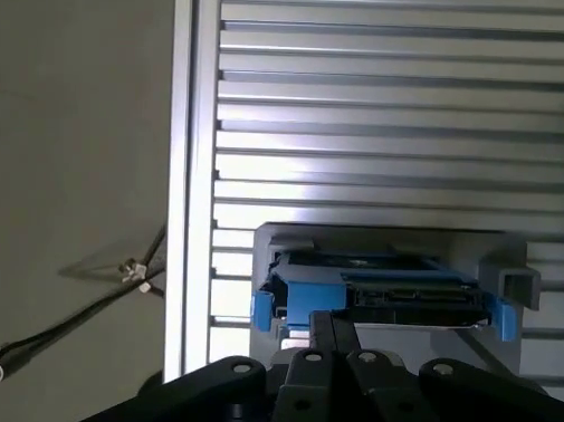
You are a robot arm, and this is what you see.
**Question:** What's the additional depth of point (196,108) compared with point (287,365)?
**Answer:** ~23.8 centimeters.

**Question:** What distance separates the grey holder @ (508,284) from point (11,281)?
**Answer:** ~129.1 centimeters.

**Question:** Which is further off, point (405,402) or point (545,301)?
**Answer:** Point (545,301).

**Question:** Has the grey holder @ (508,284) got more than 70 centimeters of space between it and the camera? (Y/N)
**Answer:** N.

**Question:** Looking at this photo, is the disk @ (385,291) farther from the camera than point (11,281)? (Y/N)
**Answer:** N.

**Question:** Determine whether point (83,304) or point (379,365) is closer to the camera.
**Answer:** Point (379,365).

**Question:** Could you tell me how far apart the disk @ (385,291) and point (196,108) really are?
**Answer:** ~23.0 centimeters.

